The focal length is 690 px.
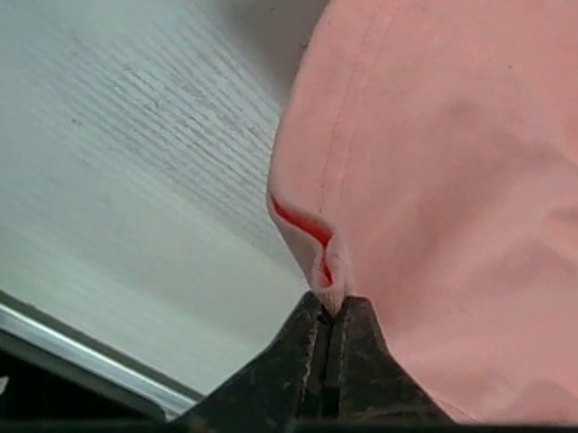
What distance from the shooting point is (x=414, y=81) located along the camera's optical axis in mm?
245

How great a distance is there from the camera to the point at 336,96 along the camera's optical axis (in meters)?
0.235

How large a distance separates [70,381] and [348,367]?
214 mm

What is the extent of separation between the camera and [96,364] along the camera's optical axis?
28.7 centimetres

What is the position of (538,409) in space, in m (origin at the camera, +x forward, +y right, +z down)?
(0.344, 0.131, 0.101)

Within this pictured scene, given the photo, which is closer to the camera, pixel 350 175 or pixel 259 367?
pixel 259 367

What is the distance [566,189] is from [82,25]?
0.647 feet

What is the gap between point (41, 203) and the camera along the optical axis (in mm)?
246

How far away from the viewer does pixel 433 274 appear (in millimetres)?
283

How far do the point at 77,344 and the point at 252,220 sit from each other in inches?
3.39

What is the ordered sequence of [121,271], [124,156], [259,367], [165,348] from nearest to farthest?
[259,367] < [124,156] < [121,271] < [165,348]

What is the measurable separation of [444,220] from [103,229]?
130mm

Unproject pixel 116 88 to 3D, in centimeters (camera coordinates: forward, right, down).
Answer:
(23.0, -5.5, -4.1)

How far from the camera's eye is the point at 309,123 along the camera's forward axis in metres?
0.232

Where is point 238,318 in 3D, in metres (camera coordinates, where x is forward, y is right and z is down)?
(0.291, -0.021, 0.043)

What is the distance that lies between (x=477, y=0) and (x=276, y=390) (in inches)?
7.46

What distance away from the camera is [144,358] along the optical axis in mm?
290

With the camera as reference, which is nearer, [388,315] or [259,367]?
[259,367]

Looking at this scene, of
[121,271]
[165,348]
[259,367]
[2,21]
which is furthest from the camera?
[165,348]

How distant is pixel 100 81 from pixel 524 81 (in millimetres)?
153

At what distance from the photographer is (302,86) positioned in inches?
8.99

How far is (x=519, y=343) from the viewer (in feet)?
1.050

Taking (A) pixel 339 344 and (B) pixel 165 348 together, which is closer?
(A) pixel 339 344
